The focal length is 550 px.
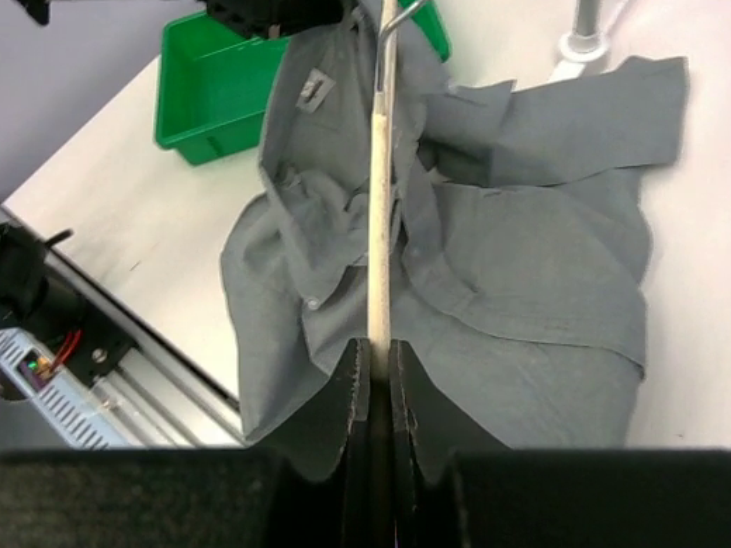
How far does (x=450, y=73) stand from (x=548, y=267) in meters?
0.33

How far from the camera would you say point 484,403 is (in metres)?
0.43

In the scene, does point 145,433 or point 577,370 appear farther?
point 145,433

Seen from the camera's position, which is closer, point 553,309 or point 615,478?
point 615,478

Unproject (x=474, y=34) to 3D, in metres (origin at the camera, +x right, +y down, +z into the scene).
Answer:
(0.142, -0.313, 0.709)

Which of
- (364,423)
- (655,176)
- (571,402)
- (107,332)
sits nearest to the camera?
(364,423)

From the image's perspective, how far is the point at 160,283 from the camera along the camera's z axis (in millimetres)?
644

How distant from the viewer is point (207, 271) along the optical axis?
63.3 cm

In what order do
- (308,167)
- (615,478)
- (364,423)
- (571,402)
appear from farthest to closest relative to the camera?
(308,167), (571,402), (364,423), (615,478)

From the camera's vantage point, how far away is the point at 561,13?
27.02 inches

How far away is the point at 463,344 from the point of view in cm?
47.1

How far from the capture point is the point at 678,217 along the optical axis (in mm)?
514

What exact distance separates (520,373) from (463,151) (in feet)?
0.81

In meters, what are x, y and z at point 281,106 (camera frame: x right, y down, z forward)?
(-0.062, -0.126, 0.413)

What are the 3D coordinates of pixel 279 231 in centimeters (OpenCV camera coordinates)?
(-6.9, -3.5, 44.7)

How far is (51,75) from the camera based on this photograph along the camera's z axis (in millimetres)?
807

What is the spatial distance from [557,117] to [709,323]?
0.25m

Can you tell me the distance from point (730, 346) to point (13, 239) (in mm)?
659

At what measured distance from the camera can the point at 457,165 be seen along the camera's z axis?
57.5cm

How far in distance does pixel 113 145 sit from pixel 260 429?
519mm

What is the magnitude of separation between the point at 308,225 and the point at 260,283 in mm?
69

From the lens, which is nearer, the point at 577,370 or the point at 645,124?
the point at 577,370

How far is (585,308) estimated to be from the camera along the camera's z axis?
44.1 centimetres
